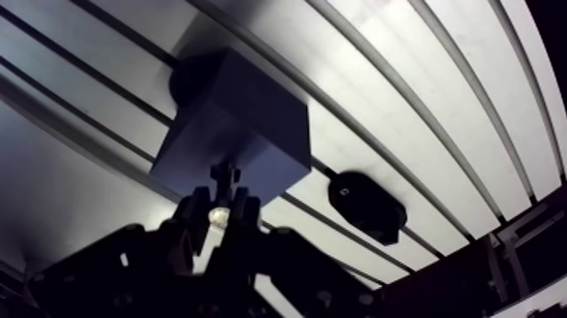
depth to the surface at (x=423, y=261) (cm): 39.9
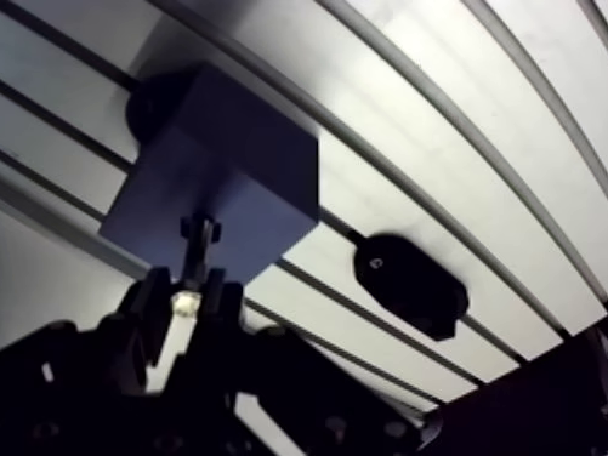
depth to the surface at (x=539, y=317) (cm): 35.0
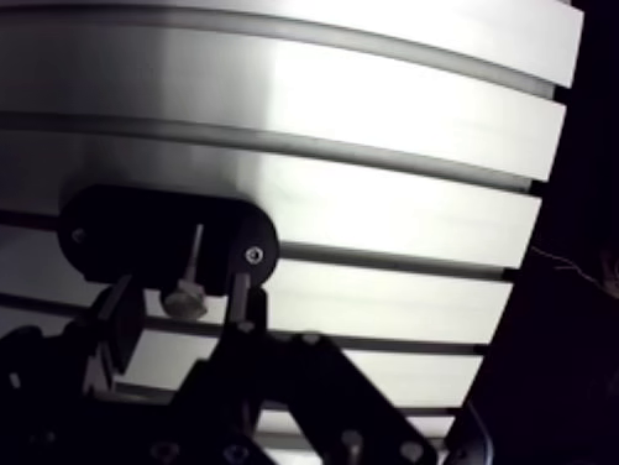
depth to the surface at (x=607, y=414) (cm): 178.7
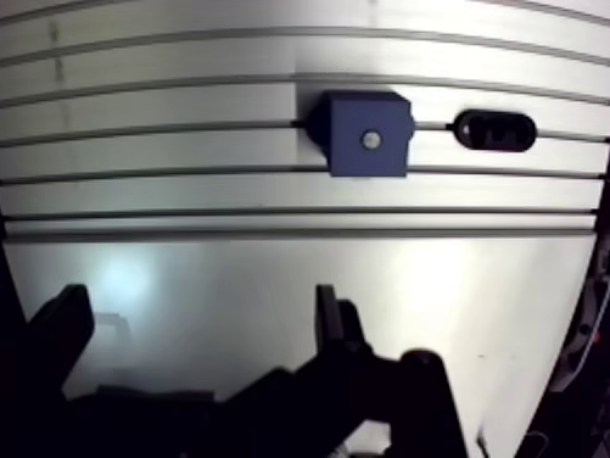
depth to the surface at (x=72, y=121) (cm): 47.2
